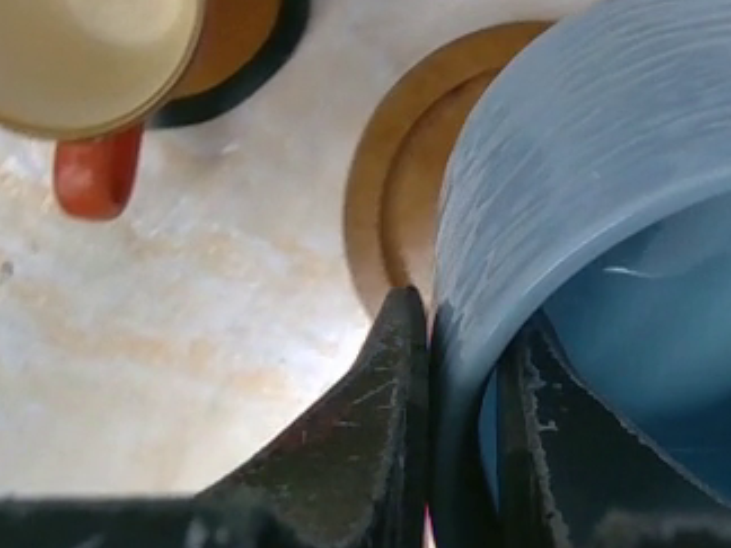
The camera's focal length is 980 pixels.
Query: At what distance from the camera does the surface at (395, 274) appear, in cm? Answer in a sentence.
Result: From the lens, the surface at (395, 274) is about 27.9 cm away.
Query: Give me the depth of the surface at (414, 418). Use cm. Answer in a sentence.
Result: The distance from the camera to the surface at (414, 418) is 9.9 cm.
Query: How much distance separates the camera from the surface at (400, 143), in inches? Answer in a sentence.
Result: The camera sees the surface at (400, 143) at a depth of 10.6 in.
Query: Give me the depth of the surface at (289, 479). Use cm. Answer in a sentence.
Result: The surface at (289, 479) lies at roughly 8.5 cm from the camera.
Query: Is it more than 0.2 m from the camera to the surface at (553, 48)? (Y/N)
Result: N
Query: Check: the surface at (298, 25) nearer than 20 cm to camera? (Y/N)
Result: N
